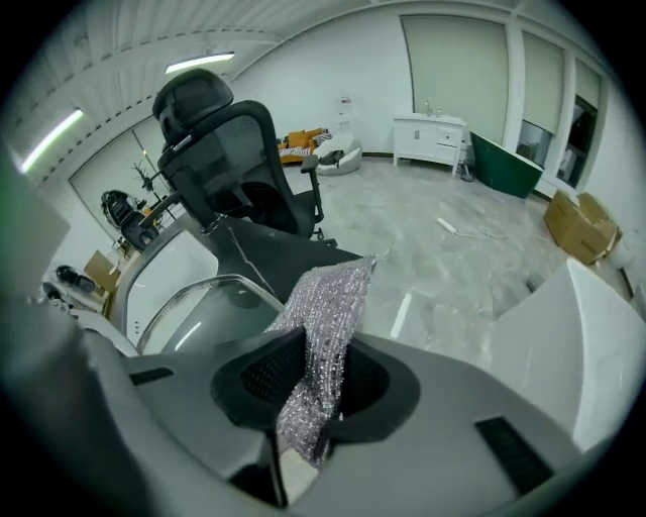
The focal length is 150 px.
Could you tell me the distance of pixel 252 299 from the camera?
0.17 m

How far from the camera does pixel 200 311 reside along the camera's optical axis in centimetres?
17.0

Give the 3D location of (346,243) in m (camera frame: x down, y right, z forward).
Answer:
(-0.095, 0.204, 1.231)

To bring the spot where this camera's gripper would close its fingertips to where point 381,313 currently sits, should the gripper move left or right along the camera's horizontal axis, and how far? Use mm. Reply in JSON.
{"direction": "right", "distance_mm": 350}

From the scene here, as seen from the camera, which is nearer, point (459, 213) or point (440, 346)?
point (440, 346)

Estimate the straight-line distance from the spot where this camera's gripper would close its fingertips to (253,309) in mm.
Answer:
85

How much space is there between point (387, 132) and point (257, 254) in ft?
10.10

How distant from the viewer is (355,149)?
2079 millimetres

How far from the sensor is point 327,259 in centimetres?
18.5

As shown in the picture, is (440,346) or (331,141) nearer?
(440,346)

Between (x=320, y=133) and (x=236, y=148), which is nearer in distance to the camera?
(x=236, y=148)

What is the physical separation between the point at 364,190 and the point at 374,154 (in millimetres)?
1410

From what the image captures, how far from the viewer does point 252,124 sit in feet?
1.09

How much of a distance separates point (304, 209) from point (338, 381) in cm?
70.7

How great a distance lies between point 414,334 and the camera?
2.287ft

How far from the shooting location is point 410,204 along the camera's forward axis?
1405 millimetres

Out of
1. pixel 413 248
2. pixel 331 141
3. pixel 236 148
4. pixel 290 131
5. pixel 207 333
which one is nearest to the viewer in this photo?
pixel 207 333

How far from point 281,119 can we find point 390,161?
257.1 centimetres

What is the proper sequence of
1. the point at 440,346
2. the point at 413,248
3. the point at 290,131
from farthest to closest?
the point at 290,131
the point at 413,248
the point at 440,346

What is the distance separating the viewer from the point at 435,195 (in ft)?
4.70

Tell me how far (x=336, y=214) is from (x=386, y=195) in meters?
0.64

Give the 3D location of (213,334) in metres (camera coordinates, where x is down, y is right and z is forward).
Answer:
(0.093, -0.127, 0.144)

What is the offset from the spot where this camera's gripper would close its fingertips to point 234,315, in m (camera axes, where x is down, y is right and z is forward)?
(0.017, -0.094, 0.050)

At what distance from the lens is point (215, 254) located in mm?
252

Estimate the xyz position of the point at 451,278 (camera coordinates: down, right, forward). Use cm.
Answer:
(15.2, 87.0, 83.5)

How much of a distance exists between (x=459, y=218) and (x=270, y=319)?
1743mm

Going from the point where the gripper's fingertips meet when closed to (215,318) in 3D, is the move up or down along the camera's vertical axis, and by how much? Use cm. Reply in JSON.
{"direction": "down", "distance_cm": 2.5}
